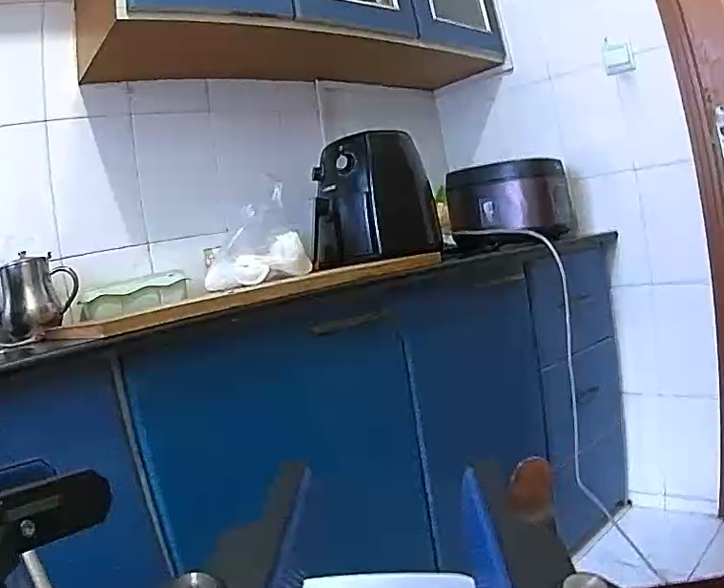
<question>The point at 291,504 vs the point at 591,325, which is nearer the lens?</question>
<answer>the point at 291,504</answer>
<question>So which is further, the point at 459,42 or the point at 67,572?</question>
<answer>the point at 459,42</answer>
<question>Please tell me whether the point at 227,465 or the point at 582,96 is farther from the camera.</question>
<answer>the point at 582,96</answer>
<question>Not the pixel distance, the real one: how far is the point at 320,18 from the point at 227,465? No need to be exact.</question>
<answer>906 millimeters</answer>
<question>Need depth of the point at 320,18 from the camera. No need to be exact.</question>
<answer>1141 millimeters</answer>
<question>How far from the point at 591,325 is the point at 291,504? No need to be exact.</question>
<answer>1388 millimeters</answer>
